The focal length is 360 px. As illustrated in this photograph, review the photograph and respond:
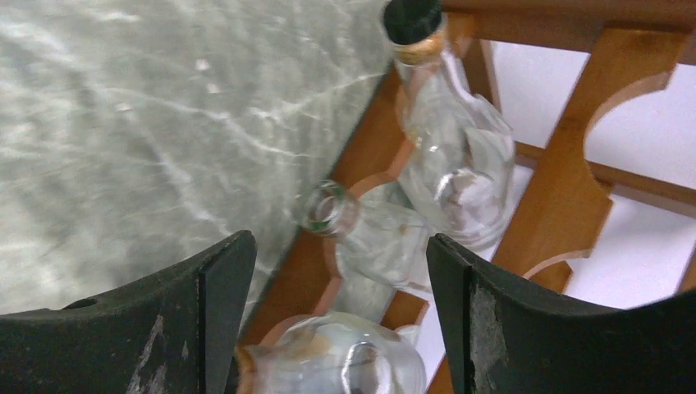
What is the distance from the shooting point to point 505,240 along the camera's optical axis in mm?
173

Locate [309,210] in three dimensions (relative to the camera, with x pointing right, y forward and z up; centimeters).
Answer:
(-2.4, 19.5, -0.8)

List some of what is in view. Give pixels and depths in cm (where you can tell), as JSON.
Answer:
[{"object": "shiny green table", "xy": [123, 123], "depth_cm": 13.2}, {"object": "clear wine bottle", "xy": [385, 247]}, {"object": "wine rack", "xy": [565, 163], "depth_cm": 17.3}, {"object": "capped bottle", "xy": [455, 156]}]

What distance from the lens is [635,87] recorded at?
175 mm

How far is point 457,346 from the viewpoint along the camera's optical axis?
104mm

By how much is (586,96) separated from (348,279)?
8.52 inches

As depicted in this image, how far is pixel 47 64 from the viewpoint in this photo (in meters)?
0.110

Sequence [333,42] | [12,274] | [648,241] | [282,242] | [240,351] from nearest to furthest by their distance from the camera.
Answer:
1. [12,274]
2. [240,351]
3. [333,42]
4. [282,242]
5. [648,241]

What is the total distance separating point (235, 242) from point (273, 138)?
79 millimetres

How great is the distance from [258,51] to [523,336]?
15.7cm

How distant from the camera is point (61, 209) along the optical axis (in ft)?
0.416

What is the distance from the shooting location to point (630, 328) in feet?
0.139

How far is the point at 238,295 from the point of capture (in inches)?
5.08

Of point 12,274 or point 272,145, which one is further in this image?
point 272,145

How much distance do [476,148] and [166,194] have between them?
198 millimetres

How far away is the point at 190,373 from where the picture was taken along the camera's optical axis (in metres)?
0.093

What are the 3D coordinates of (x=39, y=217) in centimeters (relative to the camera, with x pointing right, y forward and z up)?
(-10.9, 12.2, -0.8)

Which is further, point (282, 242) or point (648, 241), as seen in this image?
point (648, 241)
